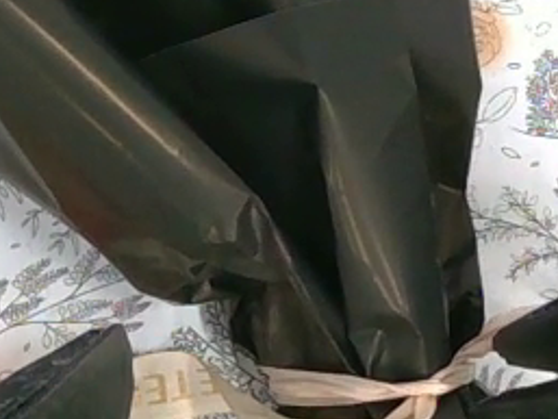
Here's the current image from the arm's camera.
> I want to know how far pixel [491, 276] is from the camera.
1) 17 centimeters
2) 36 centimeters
2
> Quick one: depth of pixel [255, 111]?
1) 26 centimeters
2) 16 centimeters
1
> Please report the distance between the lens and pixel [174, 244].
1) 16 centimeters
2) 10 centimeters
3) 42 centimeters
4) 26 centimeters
4
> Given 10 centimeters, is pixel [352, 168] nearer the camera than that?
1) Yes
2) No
2
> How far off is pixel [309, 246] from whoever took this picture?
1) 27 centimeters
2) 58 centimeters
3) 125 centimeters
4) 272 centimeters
1
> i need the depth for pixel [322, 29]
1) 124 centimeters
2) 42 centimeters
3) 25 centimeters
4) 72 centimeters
3
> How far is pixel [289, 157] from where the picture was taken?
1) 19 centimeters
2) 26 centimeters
2
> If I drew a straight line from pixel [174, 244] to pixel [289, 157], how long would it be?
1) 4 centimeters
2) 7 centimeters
1
